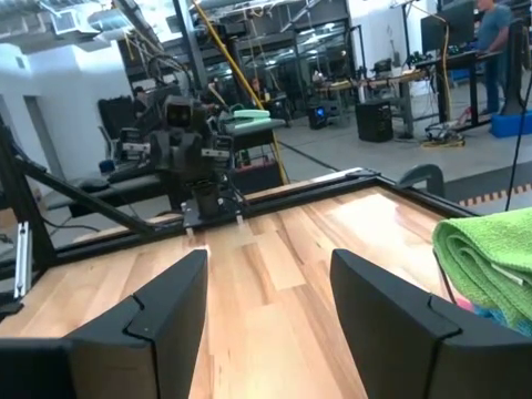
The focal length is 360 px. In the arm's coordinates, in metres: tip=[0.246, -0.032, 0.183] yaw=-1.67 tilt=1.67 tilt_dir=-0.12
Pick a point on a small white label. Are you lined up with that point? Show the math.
Small white label: pixel (505, 273)
Going straight down, the gripper lands: below the picture
Offset right in the picture ≈ 0.132 m
Offset up in the picture ≈ 0.093 m
Picture right, in the arm's axes = (cos(yaw), sin(yaw)) = (cos(-1.67), sin(-1.67)) = (-0.099, -0.995)
Picture up, in the arm's axes = (-sin(yaw), cos(yaw)) = (0.995, -0.099)
Move = offset right · picture right + offset up · picture up = 0.132 · (-0.099, -0.995) + 0.093 · (0.995, -0.099) = (0.079, -0.141) m
New position = tip + move = (0.246, -0.032) + (0.079, -0.141) = (0.325, -0.173) m
Length of the move = √(0.079² + (-0.141)²) = 0.162 m
Lined up (within 0.02 m)? 0.162 ≥ 0.02, so no
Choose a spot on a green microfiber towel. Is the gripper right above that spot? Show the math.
Green microfiber towel: pixel (518, 255)
Going straight down, the gripper lands: below the picture
Offset right in the picture ≈ 0.145 m
Offset up in the picture ≈ 0.101 m
Picture right, in the arm's axes = (cos(yaw), sin(yaw)) = (cos(-1.67), sin(-1.67)) = (-0.099, -0.995)
Picture up, in the arm's axes = (-sin(yaw), cos(yaw)) = (0.995, -0.099)
Move = offset right · picture right + offset up · picture up = 0.145 · (-0.099, -0.995) + 0.101 · (0.995, -0.099) = (0.086, -0.154) m
New position = tip + move = (0.246, -0.032) + (0.086, -0.154) = (0.332, -0.186) m
Length of the move = √(0.086² + (-0.154)²) = 0.176 m
Lined up (within 0.02 m)? 0.176 ≥ 0.02, so no
